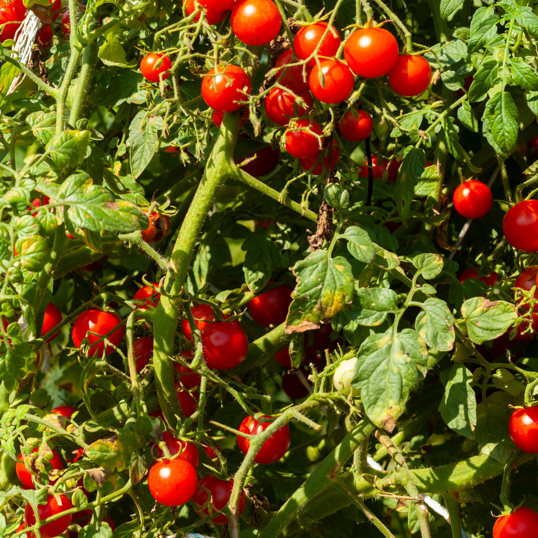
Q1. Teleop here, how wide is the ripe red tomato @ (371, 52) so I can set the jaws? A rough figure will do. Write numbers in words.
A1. Three centimetres

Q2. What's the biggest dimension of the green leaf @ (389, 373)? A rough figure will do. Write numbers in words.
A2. Five centimetres

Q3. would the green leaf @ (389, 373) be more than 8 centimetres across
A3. No

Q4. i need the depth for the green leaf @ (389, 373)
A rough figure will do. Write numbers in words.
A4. Sixty-five centimetres

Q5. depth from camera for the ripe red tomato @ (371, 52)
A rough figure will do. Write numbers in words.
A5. Sixty-four centimetres

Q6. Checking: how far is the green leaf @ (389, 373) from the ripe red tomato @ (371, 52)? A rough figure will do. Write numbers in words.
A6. Seventeen centimetres

